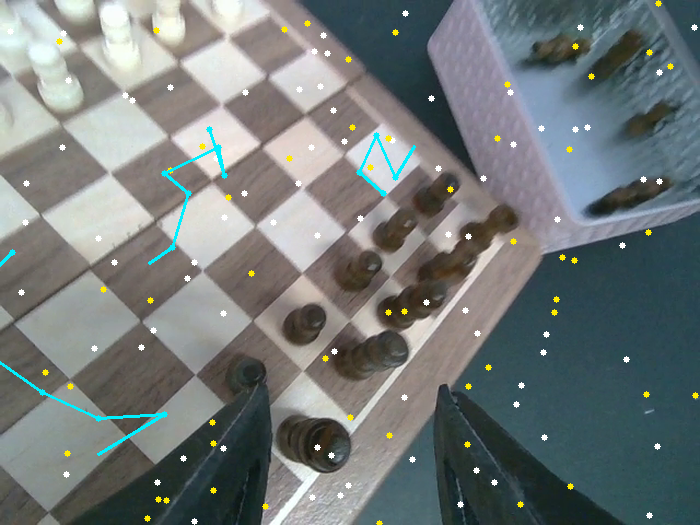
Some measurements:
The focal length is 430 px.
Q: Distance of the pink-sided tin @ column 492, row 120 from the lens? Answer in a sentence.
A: From the viewpoint of this photo, the pink-sided tin @ column 492, row 120 is 25.5 cm away.
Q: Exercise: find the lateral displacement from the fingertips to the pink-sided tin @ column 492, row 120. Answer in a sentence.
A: The lateral offset of the pink-sided tin @ column 492, row 120 from the gripper fingertips is 8.1 cm to the right.
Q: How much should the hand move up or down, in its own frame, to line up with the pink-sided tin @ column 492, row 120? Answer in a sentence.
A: The vertical component of the pink-sided tin @ column 492, row 120's offset from the gripper axis, in the wrist image, is 3.9 cm up.
